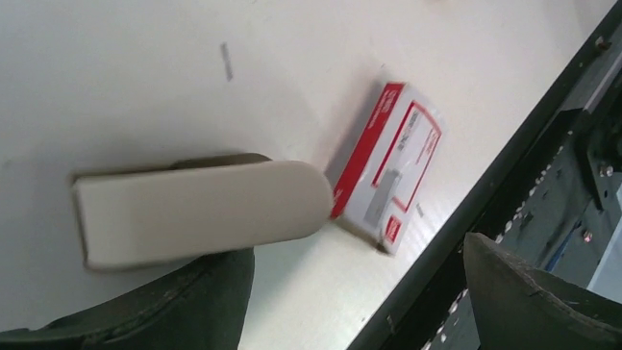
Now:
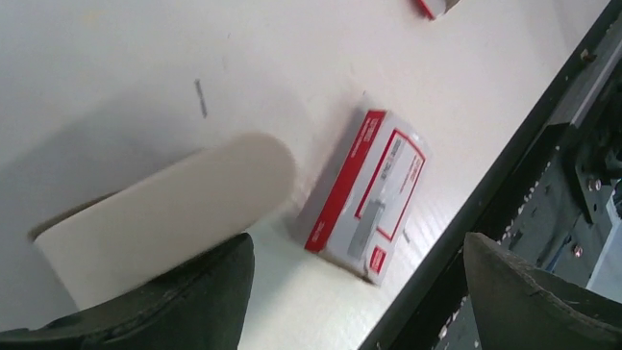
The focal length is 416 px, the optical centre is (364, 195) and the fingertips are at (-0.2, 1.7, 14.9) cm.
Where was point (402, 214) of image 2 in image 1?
[417, 186]
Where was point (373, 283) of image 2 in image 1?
[387, 252]
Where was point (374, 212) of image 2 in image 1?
[391, 181]
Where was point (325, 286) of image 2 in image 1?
[341, 253]
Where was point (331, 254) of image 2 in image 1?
[347, 221]
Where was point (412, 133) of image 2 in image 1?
[430, 106]
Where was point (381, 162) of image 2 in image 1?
[398, 134]
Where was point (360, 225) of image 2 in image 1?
[377, 194]
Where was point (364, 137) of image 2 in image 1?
[383, 108]
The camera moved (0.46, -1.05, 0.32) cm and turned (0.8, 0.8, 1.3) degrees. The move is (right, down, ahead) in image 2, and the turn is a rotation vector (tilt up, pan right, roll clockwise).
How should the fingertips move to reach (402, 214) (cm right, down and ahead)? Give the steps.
In image 1: (417, 186)
Lens distortion: small
With the camera's turn undone = (417, 186) rotated by (-0.8, -0.8, -1.3) degrees = (411, 191)
Disparity in y = 191 - 214 = -23 px
Pixels from centre = 191 - 195 = -4 px
Depth = (focal length × move down - pixels from centre × move ahead) / disparity = (416 × (-1.05) - (-4) × 0.32) / (-23) = (-436.8 - (-1.28)) / (-23) = -435.52 / (-23) = 18.9 cm
Right of the camera = (x - centre x) × depth / focal length = (402 - 364) × 18.9 / 416 = 1.7 cm
Down from the camera = (y - centre y) × depth / focal length = (214 - 195) × 18.9 / 416 = 0.9 cm
Offset = (right, down, depth) - fingertips = (1.7, 0.9, 18.9) - (-0.2, 1.7, 14.9) = (1.9, -0.8, 4.0) cm
Would the fingertips close on that exact spot? no
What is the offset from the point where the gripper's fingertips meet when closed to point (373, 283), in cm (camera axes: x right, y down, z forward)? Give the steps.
In image 1: (387, 252)
Lens distortion: small
With the camera's turn undone = (387, 252) rotated by (-0.8, -0.8, -1.3) degrees = (383, 257)
Disparity in y = 257 - 283 = -26 px
Pixels from centre = 257 - 195 = 62 px
Depth = (focal length × move down - pixels from centre × move ahead) / disparity = (416 × (-1.05) - 62 × 0.32) / (-26) = (-436.8 - 19.84) / (-26) = -456.64 / (-26) = 17.6 cm
Right of the camera = (x - centre x) × depth / focal length = (373 - 364) × 17.6 / 416 = 0.4 cm
Down from the camera = (y - centre y) × depth / focal length = (283 - 195) × 17.6 / 416 = 3.7 cm
Offset = (right, down, depth) - fingertips = (0.4, 3.7, 17.6) - (-0.2, 1.7, 14.9) = (0.6, 2.0, 2.7) cm
Would the fingertips close on that exact spot? no
